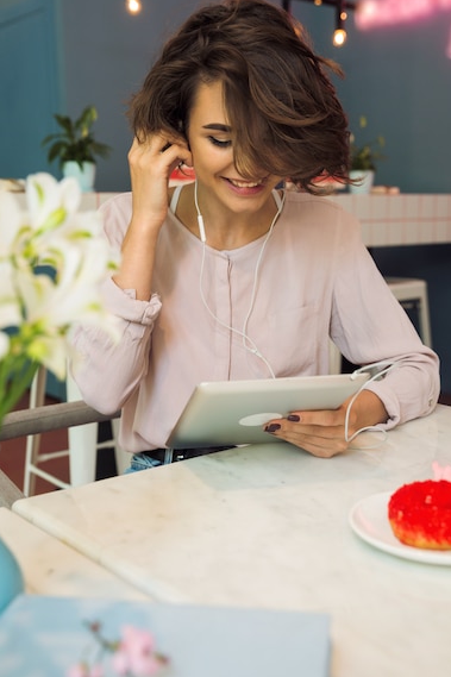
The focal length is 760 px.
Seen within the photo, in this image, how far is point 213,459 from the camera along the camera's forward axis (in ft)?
3.52

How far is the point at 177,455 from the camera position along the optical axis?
4.33ft

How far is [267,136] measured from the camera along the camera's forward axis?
121 cm

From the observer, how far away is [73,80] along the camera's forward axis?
13.9 ft

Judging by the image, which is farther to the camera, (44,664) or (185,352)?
(185,352)

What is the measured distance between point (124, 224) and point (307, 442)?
584 mm

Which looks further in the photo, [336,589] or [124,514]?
[124,514]

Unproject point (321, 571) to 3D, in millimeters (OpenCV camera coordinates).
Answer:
(93, 225, 730)

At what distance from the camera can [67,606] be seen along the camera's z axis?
58 centimetres

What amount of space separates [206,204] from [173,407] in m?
0.39

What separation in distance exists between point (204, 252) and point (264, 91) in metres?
0.33

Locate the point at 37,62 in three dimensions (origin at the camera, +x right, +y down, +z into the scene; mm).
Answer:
(-1087, -1596, 4387)

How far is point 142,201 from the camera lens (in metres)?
1.28

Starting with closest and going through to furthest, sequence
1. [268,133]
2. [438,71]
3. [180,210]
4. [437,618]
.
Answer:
1. [437,618]
2. [268,133]
3. [180,210]
4. [438,71]

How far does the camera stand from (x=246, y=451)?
3.66ft

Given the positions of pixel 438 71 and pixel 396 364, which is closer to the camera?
pixel 396 364

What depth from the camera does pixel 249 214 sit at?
1464 mm

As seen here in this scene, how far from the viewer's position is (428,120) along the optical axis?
442 centimetres

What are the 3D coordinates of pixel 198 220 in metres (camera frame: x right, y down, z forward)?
(-0.05, -0.22, 1.44)

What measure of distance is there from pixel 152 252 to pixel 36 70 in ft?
11.8

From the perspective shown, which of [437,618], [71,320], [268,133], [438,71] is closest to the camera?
[71,320]

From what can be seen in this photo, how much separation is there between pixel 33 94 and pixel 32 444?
2.83 m

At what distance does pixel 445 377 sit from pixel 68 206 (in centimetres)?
431
